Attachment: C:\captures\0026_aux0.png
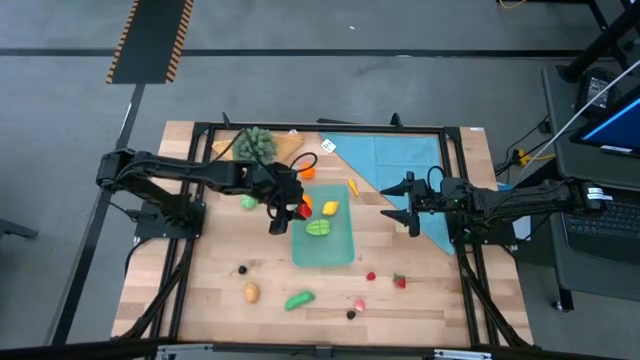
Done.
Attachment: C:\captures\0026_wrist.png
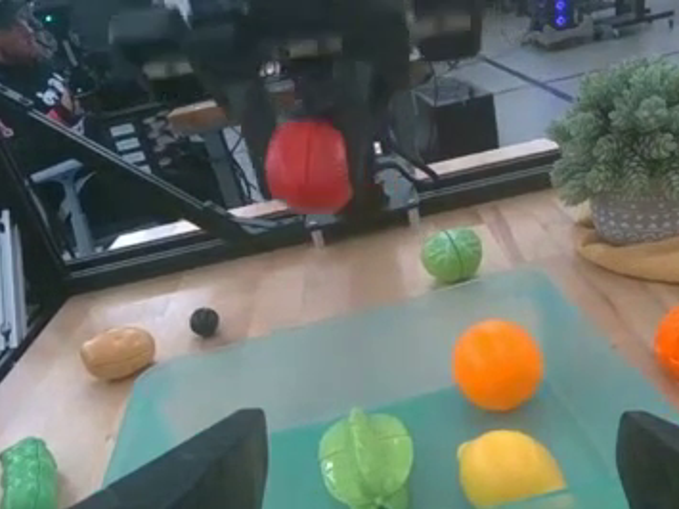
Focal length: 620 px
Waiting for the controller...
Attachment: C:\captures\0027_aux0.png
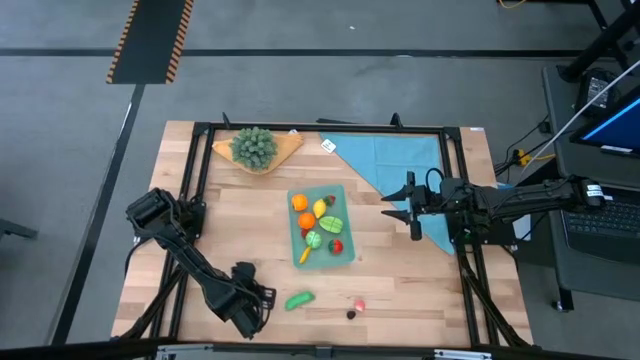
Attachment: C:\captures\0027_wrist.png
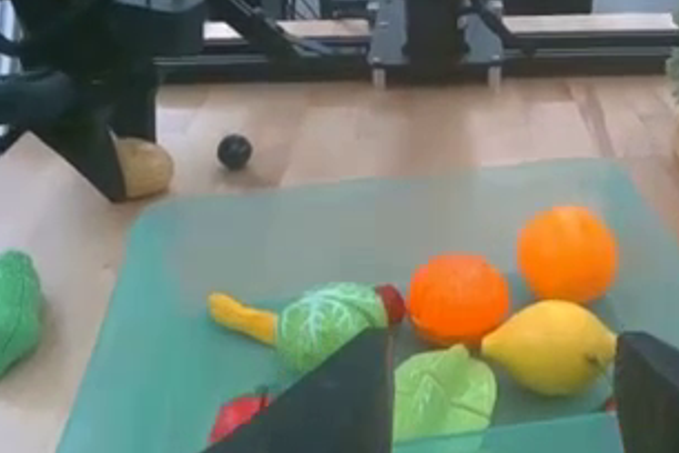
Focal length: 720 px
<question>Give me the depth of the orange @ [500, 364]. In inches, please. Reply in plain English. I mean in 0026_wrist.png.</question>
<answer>Roughly 14.0 in from the viewpoint.</answer>
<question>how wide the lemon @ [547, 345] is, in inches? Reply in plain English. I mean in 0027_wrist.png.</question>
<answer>That'd be about 1.9 in.</answer>
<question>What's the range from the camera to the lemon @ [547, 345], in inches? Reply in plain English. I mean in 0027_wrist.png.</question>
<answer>It's roughly 12.7 in from the lens.</answer>
